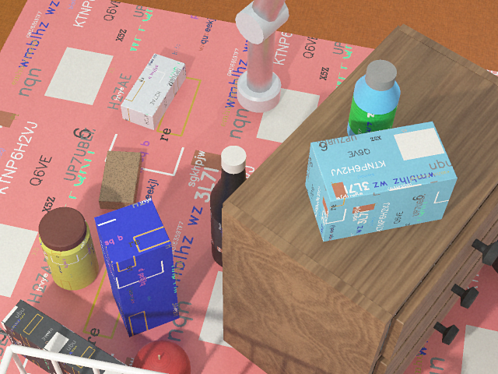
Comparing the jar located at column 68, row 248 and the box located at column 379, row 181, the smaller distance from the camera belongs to the box.
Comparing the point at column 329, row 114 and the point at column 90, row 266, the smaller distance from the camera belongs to the point at column 329, row 114.
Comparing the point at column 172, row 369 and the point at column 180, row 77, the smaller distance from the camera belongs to the point at column 172, row 369.
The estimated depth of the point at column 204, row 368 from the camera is 113.9 cm.
